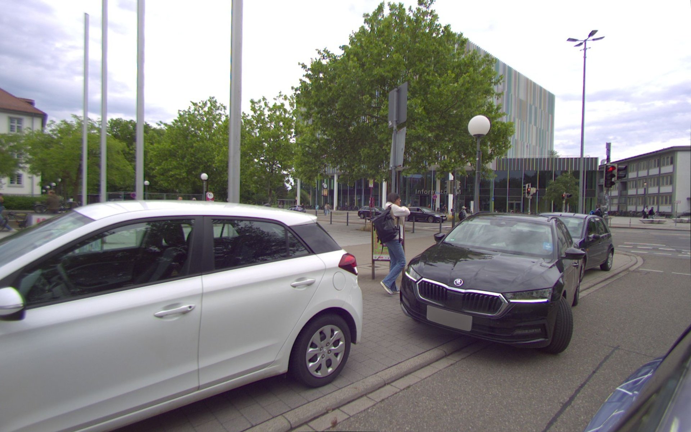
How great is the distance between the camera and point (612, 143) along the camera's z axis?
13.1 meters

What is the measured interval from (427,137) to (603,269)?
10.5m

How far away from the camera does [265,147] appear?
2761cm

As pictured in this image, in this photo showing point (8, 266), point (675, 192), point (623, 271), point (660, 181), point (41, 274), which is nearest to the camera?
point (8, 266)

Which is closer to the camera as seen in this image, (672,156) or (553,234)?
(553,234)

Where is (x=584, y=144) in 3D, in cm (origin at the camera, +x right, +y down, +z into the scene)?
(1897, -504, 2785)

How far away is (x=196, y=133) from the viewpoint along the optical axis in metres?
38.2

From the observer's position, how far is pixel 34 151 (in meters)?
20.5

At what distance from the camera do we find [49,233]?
2.05 metres

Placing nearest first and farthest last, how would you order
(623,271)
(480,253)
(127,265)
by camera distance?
(127,265), (480,253), (623,271)

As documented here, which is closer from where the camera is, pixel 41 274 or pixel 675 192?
pixel 41 274

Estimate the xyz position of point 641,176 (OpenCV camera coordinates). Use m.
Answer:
(57.36, -6.57, 68.21)

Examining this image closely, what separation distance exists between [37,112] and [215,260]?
55169 millimetres

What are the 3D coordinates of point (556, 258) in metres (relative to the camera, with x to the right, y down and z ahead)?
(2.60, 0.54, 4.32)

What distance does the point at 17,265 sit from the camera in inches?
71.8

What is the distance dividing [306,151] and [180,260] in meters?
17.7

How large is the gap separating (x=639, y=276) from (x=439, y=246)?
7.17m

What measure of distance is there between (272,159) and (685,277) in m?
26.4

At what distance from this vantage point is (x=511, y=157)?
65.4 metres

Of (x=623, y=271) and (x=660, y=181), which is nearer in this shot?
(x=623, y=271)

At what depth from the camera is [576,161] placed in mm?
62514

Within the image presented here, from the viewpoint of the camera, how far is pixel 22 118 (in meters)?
43.3

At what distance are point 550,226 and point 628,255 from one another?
1039 cm
